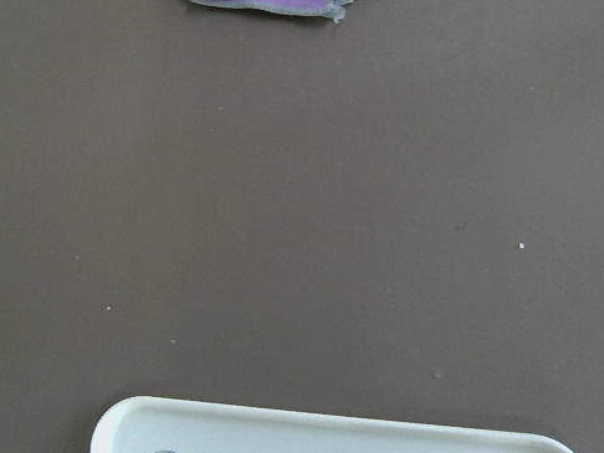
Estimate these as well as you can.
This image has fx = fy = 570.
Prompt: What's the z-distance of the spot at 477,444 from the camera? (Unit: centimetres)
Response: approx. 35.6 centimetres

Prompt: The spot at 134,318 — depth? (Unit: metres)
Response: approx. 0.388 metres

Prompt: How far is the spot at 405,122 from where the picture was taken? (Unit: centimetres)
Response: approx. 38.2 centimetres

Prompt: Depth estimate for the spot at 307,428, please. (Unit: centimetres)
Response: approx. 36.7 centimetres

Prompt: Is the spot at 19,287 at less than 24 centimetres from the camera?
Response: no

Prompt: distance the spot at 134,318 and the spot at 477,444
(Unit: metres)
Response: approx. 0.233 metres

